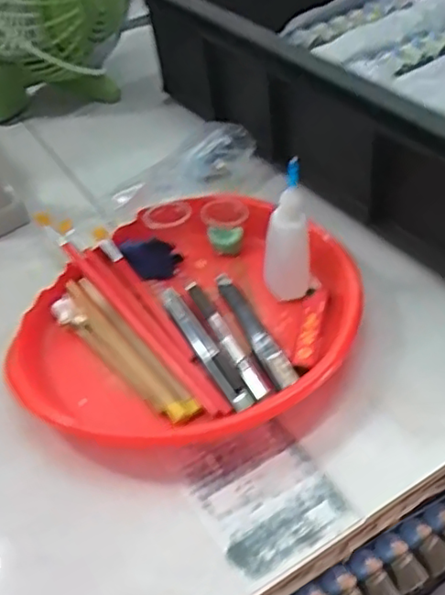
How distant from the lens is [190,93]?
2.429 ft

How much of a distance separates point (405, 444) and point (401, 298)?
0.13m

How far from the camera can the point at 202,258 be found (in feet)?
1.71

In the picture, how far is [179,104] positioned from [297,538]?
56.7cm

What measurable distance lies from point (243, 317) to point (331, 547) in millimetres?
191

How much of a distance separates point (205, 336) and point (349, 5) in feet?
1.82

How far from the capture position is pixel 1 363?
1.501 ft

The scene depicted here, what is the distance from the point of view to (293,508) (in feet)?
1.14

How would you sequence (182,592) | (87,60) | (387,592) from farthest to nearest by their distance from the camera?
(87,60) → (387,592) → (182,592)

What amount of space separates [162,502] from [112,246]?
9.62 inches

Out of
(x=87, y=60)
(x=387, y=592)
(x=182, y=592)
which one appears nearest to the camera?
(x=182, y=592)

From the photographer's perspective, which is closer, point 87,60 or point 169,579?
point 169,579

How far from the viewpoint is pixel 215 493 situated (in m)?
0.36

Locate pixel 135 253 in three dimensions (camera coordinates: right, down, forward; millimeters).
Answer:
(-67, -32, 514)

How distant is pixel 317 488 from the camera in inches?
13.97

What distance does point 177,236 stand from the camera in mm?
517

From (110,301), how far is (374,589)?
0.32 m

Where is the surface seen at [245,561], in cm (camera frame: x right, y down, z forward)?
(1.4, 15.1, 32.7)

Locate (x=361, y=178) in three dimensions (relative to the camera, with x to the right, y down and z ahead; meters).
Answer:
(0.115, -0.093, 0.501)

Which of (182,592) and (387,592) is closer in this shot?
(182,592)

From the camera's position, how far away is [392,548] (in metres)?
0.49

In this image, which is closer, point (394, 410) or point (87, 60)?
point (394, 410)

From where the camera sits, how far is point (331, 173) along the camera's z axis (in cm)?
53.1
